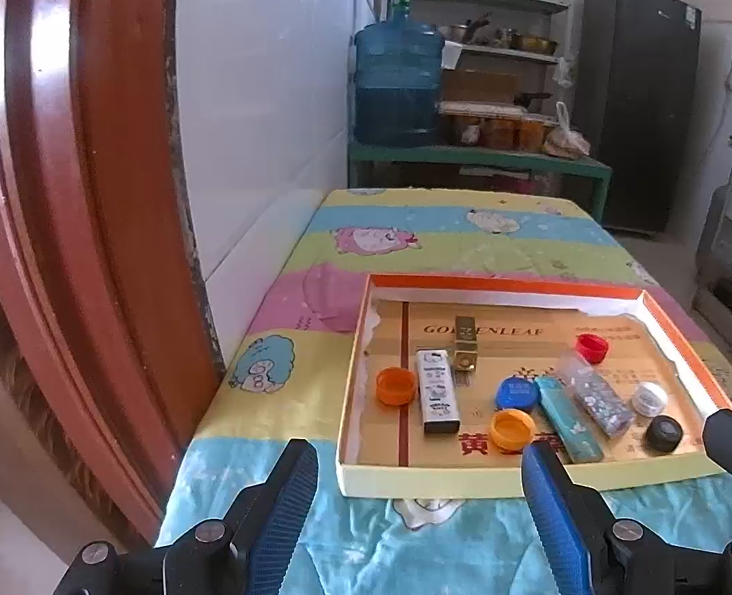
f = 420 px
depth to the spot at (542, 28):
1984 millimeters
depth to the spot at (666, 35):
1461 millimeters
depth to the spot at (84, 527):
408 millimeters
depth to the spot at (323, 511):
222 millimeters
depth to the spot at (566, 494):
81 millimeters
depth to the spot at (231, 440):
273 millimeters
